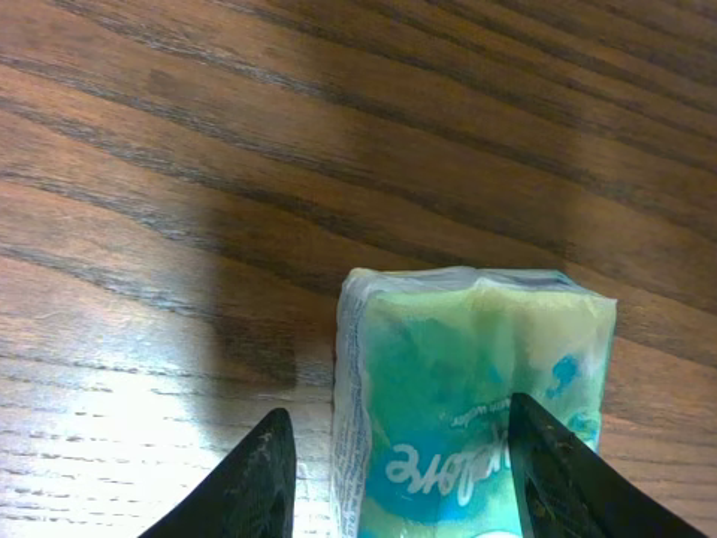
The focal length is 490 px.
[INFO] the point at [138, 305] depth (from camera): 10.2 cm.
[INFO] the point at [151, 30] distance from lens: 9.6 cm.
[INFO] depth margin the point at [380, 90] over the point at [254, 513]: 3.0 cm.
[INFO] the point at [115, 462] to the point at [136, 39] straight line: 8.7 cm.
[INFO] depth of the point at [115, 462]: 10.6 cm.
